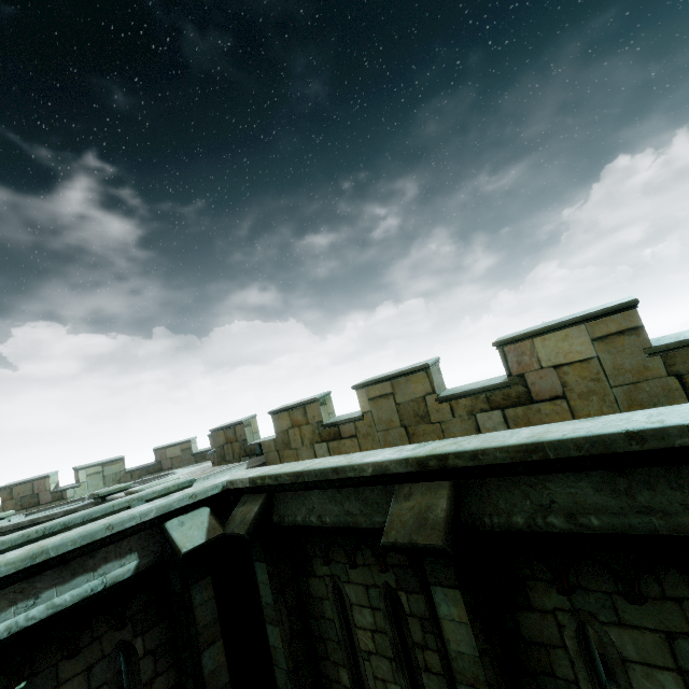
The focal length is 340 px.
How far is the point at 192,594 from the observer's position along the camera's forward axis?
527 cm

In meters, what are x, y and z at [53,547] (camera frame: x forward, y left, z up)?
(4.39, 3.71, -2.58)

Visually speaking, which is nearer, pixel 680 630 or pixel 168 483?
pixel 680 630

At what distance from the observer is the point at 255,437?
41.6 feet

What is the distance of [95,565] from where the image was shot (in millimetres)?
4746

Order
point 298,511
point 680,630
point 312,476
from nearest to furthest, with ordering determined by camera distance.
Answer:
point 680,630, point 312,476, point 298,511

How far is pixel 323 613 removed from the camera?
17.4 feet

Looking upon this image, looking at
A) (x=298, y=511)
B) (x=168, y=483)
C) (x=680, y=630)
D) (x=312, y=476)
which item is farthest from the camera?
(x=168, y=483)

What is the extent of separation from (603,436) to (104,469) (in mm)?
22432

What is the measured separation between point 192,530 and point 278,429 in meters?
5.88

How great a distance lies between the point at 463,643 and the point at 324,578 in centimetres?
246

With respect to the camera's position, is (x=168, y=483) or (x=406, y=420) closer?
(x=406, y=420)

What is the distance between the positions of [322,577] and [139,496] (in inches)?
204

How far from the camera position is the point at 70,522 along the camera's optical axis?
7.00m

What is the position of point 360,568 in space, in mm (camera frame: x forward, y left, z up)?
(4840, -219, -3153)

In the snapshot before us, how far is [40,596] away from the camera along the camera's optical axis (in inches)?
169

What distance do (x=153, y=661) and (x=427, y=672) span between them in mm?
3971

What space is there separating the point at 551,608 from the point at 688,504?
5.49 feet

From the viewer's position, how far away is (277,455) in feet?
37.3

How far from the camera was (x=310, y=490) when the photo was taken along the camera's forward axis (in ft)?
16.3

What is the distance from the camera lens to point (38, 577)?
432 centimetres

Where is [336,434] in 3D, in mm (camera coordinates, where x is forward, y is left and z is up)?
(9703, 227, -2532)

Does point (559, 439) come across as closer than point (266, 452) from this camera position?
Yes
